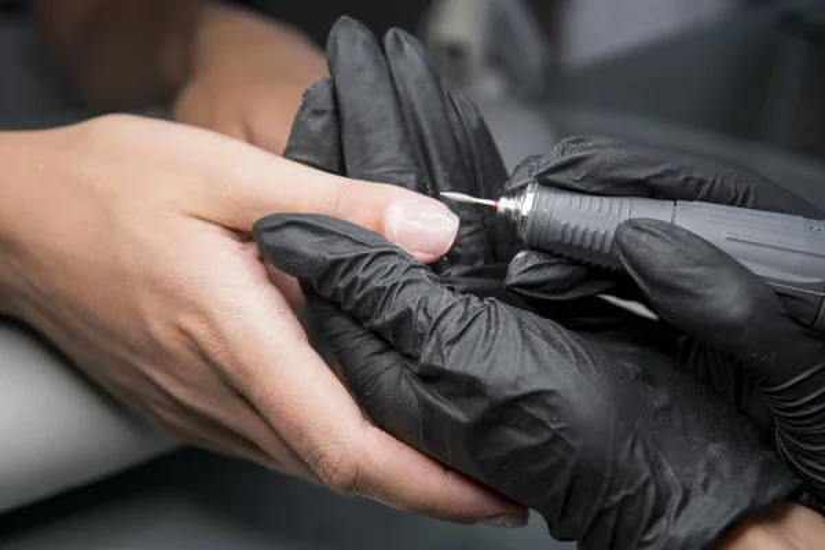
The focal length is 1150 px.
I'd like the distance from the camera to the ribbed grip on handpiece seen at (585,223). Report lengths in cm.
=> 26.9 centimetres
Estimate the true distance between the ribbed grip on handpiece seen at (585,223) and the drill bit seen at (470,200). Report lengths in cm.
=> 3.0 centimetres
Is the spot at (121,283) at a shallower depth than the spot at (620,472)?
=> no
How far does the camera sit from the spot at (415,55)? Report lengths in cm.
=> 30.2 centimetres
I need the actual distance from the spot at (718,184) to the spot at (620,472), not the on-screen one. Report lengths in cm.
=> 7.9 centimetres
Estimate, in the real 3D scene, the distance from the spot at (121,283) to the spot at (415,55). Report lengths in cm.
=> 9.6 centimetres
